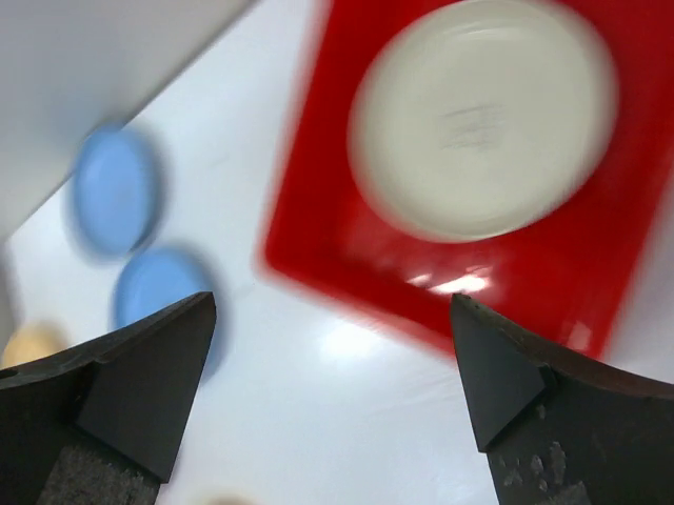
Question: Say whether the bin at <347, 209> is less than 30 inches from the pincer tips.
Answer: yep

